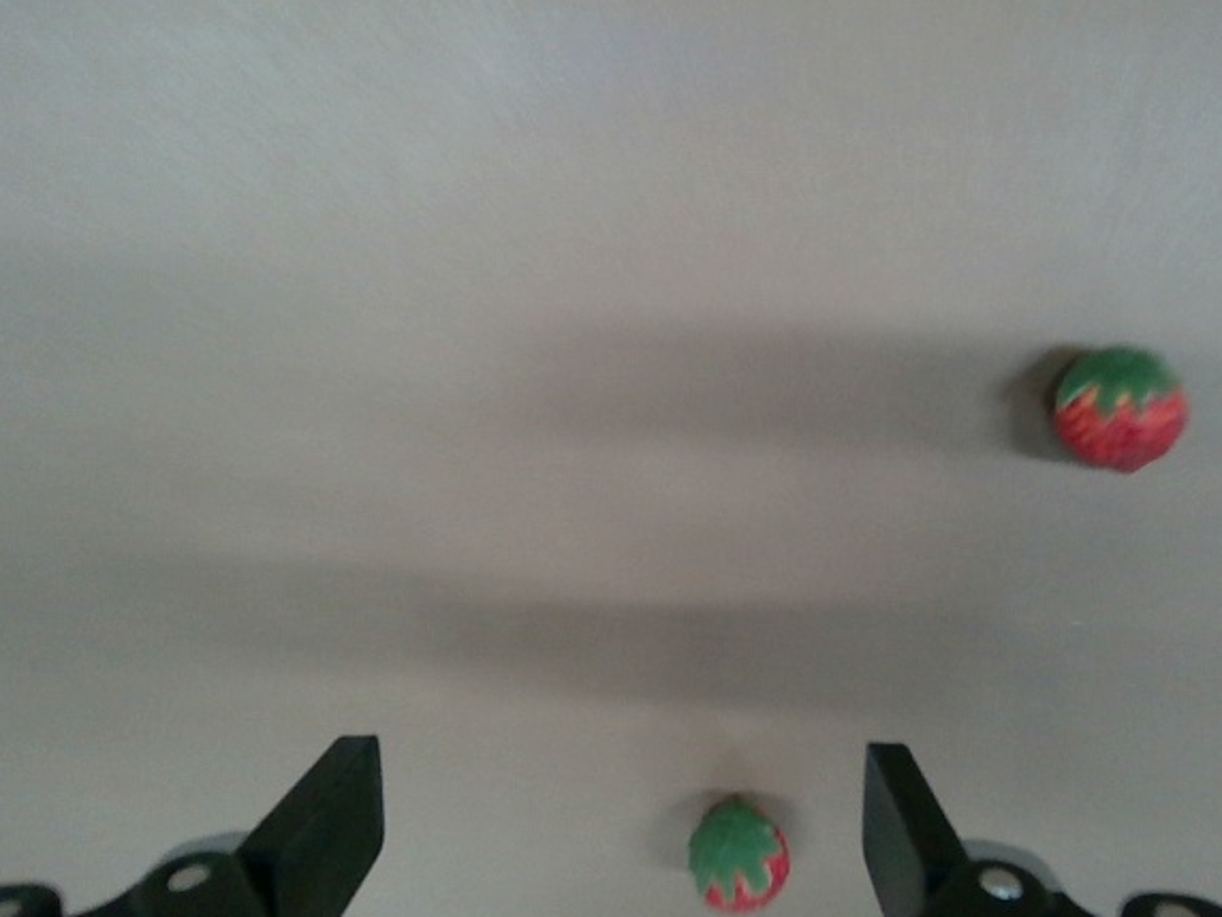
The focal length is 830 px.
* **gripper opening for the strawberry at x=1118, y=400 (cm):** 3.1
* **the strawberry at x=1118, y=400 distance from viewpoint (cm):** 20.7
